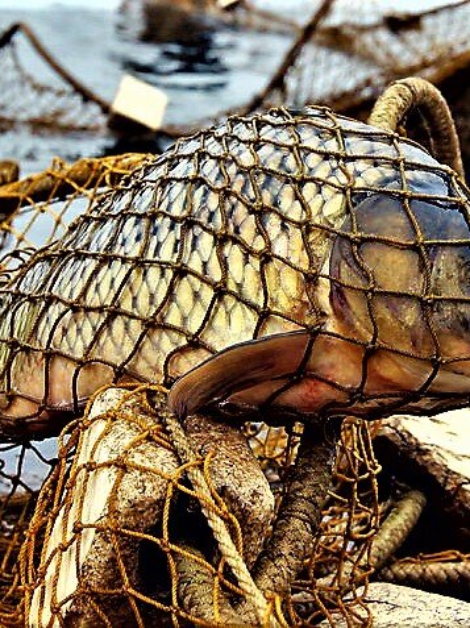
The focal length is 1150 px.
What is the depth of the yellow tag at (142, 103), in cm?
435.2
